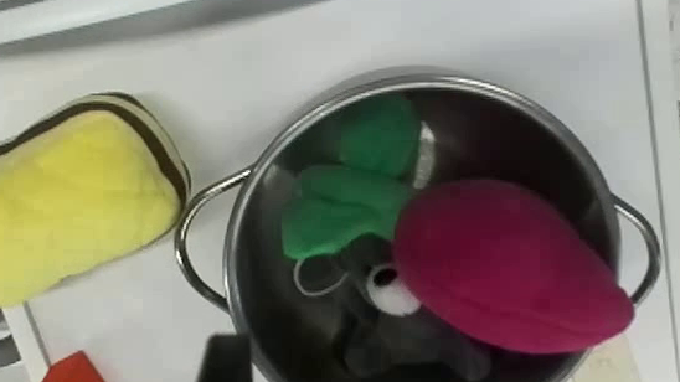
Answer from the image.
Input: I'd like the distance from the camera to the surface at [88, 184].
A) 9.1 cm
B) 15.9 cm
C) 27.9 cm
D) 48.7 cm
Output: C)
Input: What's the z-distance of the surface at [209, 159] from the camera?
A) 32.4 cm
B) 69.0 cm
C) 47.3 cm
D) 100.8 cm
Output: A)
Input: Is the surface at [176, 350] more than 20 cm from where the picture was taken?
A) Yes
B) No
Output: A)
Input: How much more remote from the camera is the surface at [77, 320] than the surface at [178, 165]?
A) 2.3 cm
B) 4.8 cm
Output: B)
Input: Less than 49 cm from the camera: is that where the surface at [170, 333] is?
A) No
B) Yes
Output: B)
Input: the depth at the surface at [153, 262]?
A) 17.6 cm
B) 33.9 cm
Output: B)
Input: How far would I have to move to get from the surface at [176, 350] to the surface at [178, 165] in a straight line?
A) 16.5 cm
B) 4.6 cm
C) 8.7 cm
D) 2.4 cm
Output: C)
